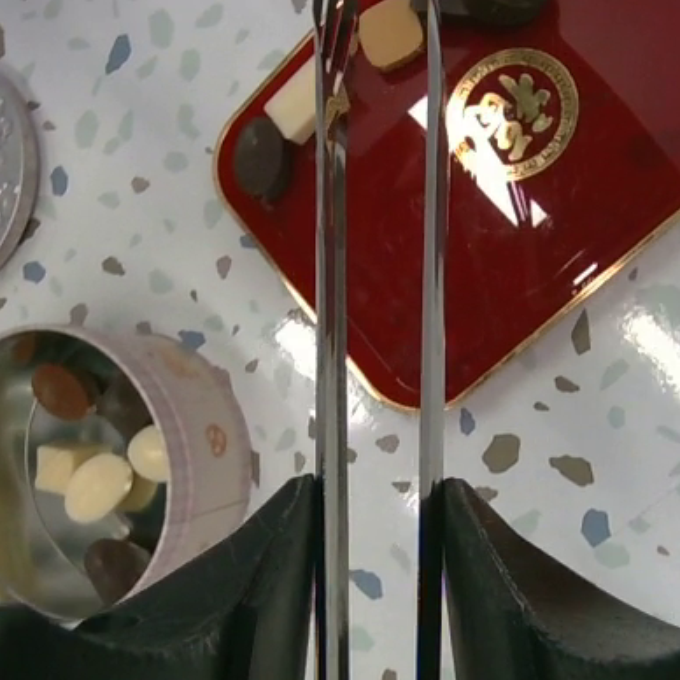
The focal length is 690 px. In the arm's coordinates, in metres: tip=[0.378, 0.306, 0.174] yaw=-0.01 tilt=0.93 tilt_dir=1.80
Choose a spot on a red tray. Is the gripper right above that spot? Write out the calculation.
Red tray: pixel (673, 77)
Spot straight below the gripper: (495, 458)
Error right in the picture ≈ 0.074 m
Error up in the picture ≈ 0.153 m
Picture right, in the arm's axes = (cos(yaw), sin(yaw)) = (cos(-0.01), sin(-0.01)) = (1.000, -0.010)
Picture up, in the arm's axes = (-sin(yaw), cos(yaw)) = (0.010, 1.000)
Move = error right * picture right + error up * picture up = 0.074 * (1.000, -0.010) + 0.153 * (0.010, 1.000) = (0.076, 0.152) m
New position = tip + move = (0.378, 0.306) + (0.076, 0.152) = (0.454, 0.458) m
Distance to move = sqrt(0.076^2 + 0.152^2) = 0.170 m
Lined up (within 0.02 m)? 0.170 >= 0.02, so no
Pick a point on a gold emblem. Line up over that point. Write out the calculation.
Gold emblem: pixel (514, 104)
Spot straight below the gripper: (495, 458)
Error right in the picture ≈ 0.011 m
Error up in the picture ≈ 0.150 m
Picture right, in the arm's axes = (cos(yaw), sin(yaw)) = (cos(-0.01), sin(-0.01)) = (1.000, -0.010)
Picture up, in the arm's axes = (-sin(yaw), cos(yaw)) = (0.010, 1.000)
Move = error right * picture right + error up * picture up = 0.011 * (1.000, -0.010) + 0.150 * (0.010, 1.000) = (0.012, 0.150) m
New position = tip + move = (0.378, 0.306) + (0.012, 0.150) = (0.390, 0.456) m
Distance to move = sqrt(0.012^2 + 0.150^2) = 0.150 m
Lined up before moving (within 0.02 m)? 0.150 >= 0.02, so no
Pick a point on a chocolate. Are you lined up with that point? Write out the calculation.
Chocolate: pixel (263, 160)
Spot straight below the gripper: (495, 458)
Error right in the picture ≈ -0.098 m
Error up in the picture ≈ 0.134 m
Picture right, in the arm's axes = (cos(yaw), sin(yaw)) = (cos(-0.01), sin(-0.01)) = (1.000, -0.010)
Picture up, in the arm's axes = (-sin(yaw), cos(yaw)) = (0.010, 1.000)
Move = error right * picture right + error up * picture up = -0.098 * (1.000, -0.010) + 0.134 * (0.010, 1.000) = (-0.097, 0.135) m
New position = tip + move = (0.378, 0.306) + (-0.097, 0.135) = (0.281, 0.441) m
Distance to move = sqrt((-0.097)^2 + 0.135^2) = 0.166 m
Lined up (within 0.02 m)? 0.166 >= 0.02, so no
